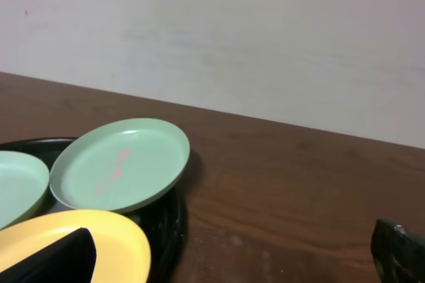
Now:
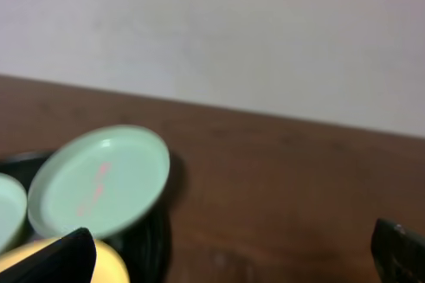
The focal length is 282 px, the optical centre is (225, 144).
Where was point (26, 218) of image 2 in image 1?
[48, 191]
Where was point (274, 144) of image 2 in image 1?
[286, 148]
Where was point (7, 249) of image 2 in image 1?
[29, 216]
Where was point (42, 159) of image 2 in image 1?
[67, 143]
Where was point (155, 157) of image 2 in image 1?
[175, 147]
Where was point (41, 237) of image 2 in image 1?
[62, 209]
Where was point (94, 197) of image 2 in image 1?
[114, 178]
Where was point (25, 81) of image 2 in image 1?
[48, 83]
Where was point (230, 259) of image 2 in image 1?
[246, 241]
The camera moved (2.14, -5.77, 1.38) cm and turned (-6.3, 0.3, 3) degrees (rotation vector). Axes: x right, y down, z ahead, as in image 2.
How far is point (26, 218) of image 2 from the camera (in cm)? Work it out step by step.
Match in image 1: (48, 191)
Lens distortion: small
Corrected for the turn = (48, 191) rotated by (6.3, -0.3, -3) degrees = (50, 169)
Shift in y = 169 - 218 = -49 px
Pixels from centre = 169 - 144 = 25 px
Depth = (focal length · move down - pixels from centre · move ahead) / shift = (282 · (-5.77) - 25 · 1.38) / (-49) = (-1627.14 - 34.5) / (-49) = -1661.64 / (-49) = 33.9 cm
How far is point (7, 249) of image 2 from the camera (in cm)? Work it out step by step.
Match in image 1: (29, 216)
Lens distortion: small
Corrected for the turn = (29, 216) rotated by (6.3, -0.3, -3) degrees = (35, 194)
Shift in y = 194 - 249 = -55 px
Pixels from centre = 194 - 144 = 50 px
Depth = (focal length · move down - pixels from centre · move ahead) / shift = (282 · (-5.77) - 50 · 1.38) / (-55) = (-1627.14 - 69) / (-55) = -1696.14 / (-55) = 30.8 cm
